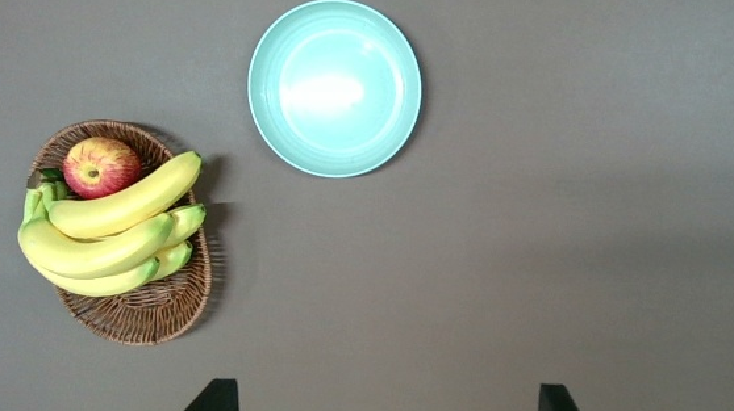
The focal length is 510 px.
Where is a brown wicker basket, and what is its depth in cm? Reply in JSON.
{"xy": [161, 310], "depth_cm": 64.9}
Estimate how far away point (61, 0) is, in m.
0.592
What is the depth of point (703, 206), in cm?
61.5
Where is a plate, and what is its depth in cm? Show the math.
Position in the image: (333, 78)
Endpoints: (247, 87), (420, 87)
Span in the image = 420 - 247 = 173 px
Actual span ≈ 19.8 cm
Distance = focal length · actual span / span in the image = 510 · 19.8 / 173 = 58.4 cm
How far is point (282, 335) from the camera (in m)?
0.662
